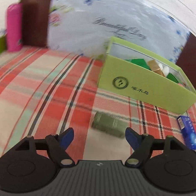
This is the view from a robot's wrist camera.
Query: Which one is more in the foreground, the small olive box at column 108, row 126 or pixel column 127, row 91?
Result: small olive box at column 108, row 126
Query: Which one is more in the foreground, the green cardboard box at column 146, row 87 or pixel column 61, row 126?
Result: pixel column 61, row 126
Query: Which one is more in the foreground, pixel column 36, row 40 or pixel column 157, row 122?
Result: pixel column 157, row 122
Query: Which one is more in the foreground, pixel column 151, row 62 or pixel column 31, row 77?
Result: pixel column 31, row 77
Query: Is pixel column 39, row 142 less than 8 in away from where the picture was taken? Return a boolean.
Result: True
Query: If I drew a straight line from the green cardboard box at column 146, row 87 to pixel column 157, row 122, how long would it be, in inches?
Result: 3
Query: Could you tell me how far apart the small olive box at column 108, row 126 and pixel column 39, row 142 really are, in inches?
Result: 5
